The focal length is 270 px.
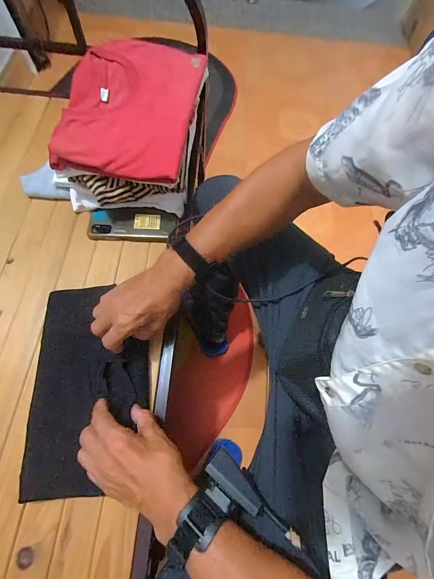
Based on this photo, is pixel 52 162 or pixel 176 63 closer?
pixel 52 162

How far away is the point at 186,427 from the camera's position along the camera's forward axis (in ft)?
2.289

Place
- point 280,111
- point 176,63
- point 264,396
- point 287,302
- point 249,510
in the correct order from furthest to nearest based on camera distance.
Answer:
point 280,111
point 264,396
point 176,63
point 287,302
point 249,510

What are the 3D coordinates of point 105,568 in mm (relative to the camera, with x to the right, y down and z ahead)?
(-140, 351, 333)

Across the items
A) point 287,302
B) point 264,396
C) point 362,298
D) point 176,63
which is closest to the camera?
point 362,298

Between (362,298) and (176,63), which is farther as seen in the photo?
(176,63)

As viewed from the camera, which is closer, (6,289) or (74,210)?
(6,289)

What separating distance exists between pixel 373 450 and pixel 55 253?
0.560 m

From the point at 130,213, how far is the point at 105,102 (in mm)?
198

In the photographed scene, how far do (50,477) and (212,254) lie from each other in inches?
13.96

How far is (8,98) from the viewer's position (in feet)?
2.050

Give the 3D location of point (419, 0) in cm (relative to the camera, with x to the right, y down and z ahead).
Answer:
(122.6, -174.6, 165.3)

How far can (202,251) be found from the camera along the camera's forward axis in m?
0.343

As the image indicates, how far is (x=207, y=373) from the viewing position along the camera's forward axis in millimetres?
774

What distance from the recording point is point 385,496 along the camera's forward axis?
26.0 cm

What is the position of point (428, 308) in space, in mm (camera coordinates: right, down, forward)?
(150, 14, 190)

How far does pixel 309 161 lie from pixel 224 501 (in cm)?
37.6

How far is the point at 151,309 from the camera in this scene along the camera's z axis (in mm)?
349

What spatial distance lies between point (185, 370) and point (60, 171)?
0.556 m

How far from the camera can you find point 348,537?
0.300m

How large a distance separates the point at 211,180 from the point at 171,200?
8.8cm

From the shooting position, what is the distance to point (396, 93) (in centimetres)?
22.1

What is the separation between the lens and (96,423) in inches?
12.57
